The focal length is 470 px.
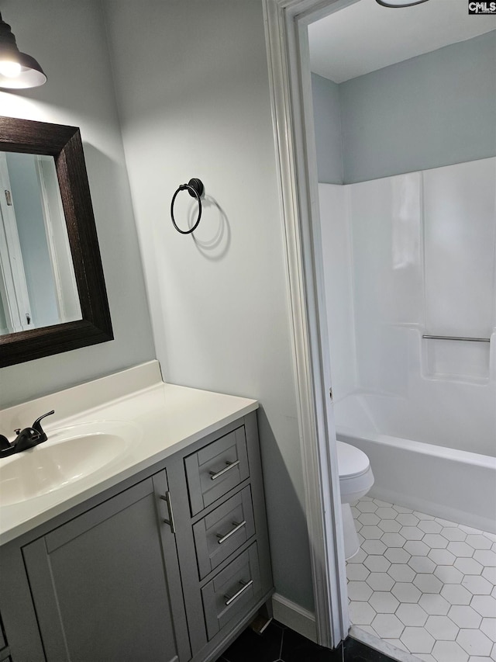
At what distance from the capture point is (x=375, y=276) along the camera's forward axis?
306cm

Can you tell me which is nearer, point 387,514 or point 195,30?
point 195,30

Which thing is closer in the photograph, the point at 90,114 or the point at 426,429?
the point at 90,114

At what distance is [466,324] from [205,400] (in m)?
1.81

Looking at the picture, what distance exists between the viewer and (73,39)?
5.51 feet

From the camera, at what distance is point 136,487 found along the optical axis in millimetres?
1306

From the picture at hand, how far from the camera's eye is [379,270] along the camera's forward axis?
3.03 metres

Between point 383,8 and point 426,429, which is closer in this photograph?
point 383,8

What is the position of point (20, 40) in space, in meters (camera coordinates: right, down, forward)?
(-0.75, -0.96, 1.55)

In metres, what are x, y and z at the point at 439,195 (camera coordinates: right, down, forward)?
(1.11, -0.79, 2.72)

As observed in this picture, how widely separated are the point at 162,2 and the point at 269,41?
1.65ft

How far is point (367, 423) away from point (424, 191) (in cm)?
153

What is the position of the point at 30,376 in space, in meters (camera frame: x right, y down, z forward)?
(-0.76, 0.16, 1.63)

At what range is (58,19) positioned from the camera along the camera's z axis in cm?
163

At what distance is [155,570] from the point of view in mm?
1366

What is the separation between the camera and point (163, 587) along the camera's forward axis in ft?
4.56

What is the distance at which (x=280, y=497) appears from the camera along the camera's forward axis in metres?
1.69

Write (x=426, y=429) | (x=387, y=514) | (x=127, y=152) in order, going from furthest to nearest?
(x=426, y=429) → (x=387, y=514) → (x=127, y=152)

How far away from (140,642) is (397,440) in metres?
1.57

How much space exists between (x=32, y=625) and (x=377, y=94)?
9.91 ft

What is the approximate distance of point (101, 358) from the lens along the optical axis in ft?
6.04

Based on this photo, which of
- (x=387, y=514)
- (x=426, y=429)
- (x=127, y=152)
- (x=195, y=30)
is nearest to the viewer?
(x=195, y=30)

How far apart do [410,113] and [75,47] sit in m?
1.91
